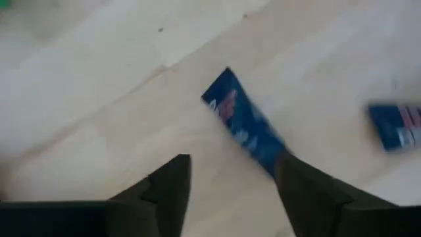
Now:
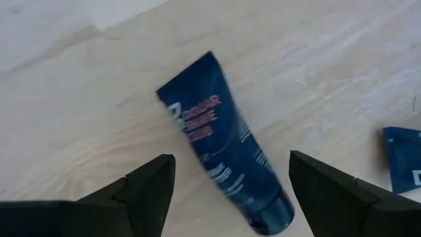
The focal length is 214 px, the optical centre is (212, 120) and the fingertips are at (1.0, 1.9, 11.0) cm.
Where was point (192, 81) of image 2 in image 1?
[220, 86]
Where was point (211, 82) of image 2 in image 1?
[231, 85]
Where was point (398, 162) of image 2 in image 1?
[386, 130]
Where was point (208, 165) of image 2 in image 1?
[234, 131]
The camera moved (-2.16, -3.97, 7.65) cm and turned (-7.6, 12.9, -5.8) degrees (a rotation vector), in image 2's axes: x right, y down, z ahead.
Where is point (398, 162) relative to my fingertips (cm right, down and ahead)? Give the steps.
Match in image 1: (386, 130)
Lens distortion: small
Corrected for the turn = (386, 130) rotated by (7.6, -12.9, 5.8) degrees = (317, 115)
Parallax in x = 317 - 398 = -81 px
Pixels from centre = 317 - 212 = 105 px
Depth = (focal length * move right - pixels from centre * move ahead) / parallax = (214 * (-2.16) - 105 * 7.65) / (-81) = (-462.24 - 803.25) / (-81) = -1265.49 / (-81) = 15.6 cm
Right of the camera ≈ 13.8 cm
Down from the camera ≈ 3.1 cm
From the fingertips = (right, down, depth) - fingertips = (13.8, 3.1, 15.6) - (1.0, 1.9, 11.0) = (12.8, 1.2, 4.6) cm
If I closed now, would that point be between the fingertips? no
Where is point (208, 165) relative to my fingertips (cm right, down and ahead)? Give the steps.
Match in image 1: (234, 131)
Lens distortion: small
Corrected for the turn = (234, 131) rotated by (7.6, -12.9, 5.8) degrees = (186, 102)
Parallax in y = 102 - 165 = -63 px
Pixels from centre = 102 - 120 = -18 px
Depth = (focal length * move down - pixels from centre * move ahead) / parallax = (214 * (-3.97) - (-18) * 7.65) / (-63) = (-849.58 - (-137.7)) / (-63) = -711.88 / (-63) = 11.3 cm
Right of the camera = (x - centre x) * depth / focal length = (208 - 212) * 11.3 / 214 = -0.2 cm
Down from the camera = (y - centre y) * depth / focal length = (165 - 120) * 11.3 / 214 = 2.4 cm
From the fingertips = (right, down, depth) - fingertips = (-0.2, 2.4, 11.3) - (1.0, 1.9, 11.0) = (-1.2, 0.5, 0.3) cm
If I closed now, would that point be between the fingertips? yes
